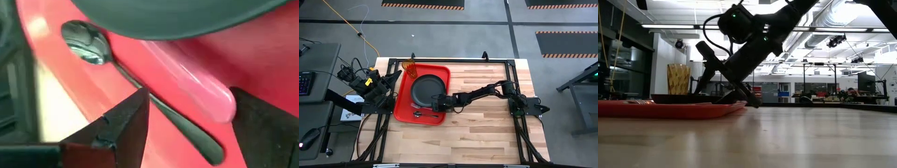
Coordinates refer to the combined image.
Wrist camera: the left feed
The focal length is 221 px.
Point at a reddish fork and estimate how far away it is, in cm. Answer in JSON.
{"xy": [188, 82], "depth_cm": 11.1}
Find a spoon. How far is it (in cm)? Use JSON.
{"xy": [88, 45], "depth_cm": 18.5}
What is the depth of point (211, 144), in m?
0.130
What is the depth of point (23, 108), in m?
0.405
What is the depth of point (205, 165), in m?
0.138
